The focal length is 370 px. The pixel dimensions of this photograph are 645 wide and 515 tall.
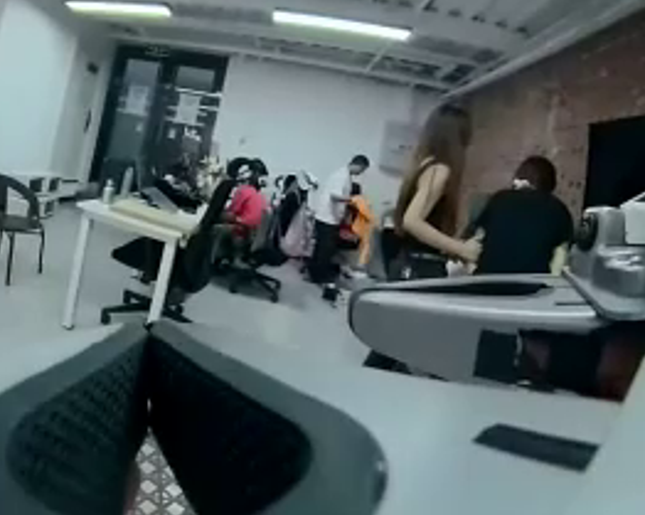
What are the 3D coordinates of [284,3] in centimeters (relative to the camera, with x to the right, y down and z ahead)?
(-17.0, -228.8, 299.5)

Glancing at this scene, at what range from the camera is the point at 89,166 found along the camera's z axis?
14.139 ft

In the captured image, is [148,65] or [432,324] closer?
[432,324]

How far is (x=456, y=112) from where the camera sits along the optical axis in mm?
1943

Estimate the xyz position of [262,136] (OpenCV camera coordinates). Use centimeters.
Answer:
(-68.8, -149.1, 455.8)

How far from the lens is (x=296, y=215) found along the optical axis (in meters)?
3.626

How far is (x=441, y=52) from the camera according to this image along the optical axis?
3883 mm

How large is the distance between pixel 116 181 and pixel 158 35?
3.056m

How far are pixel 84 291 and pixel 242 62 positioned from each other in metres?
3.540

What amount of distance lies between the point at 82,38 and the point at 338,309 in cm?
432.3

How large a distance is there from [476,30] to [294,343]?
10.463ft

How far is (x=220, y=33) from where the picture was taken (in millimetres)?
3968

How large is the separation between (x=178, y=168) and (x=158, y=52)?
88.80 inches

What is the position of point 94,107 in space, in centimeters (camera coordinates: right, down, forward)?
(-289.1, -191.8, 396.0)

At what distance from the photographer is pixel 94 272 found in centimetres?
254.1

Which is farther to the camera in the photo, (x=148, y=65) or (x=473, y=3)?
(x=148, y=65)

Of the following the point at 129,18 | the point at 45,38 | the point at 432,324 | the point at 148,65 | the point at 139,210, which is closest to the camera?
the point at 432,324

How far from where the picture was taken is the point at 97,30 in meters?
3.518

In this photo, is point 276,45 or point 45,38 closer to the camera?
point 45,38

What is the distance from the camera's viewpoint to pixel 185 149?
10.449 ft

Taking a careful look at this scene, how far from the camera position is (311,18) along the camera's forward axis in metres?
2.830

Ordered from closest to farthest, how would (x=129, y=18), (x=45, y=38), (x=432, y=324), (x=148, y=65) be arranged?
(x=432, y=324) < (x=45, y=38) < (x=129, y=18) < (x=148, y=65)

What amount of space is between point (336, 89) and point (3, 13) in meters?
4.020
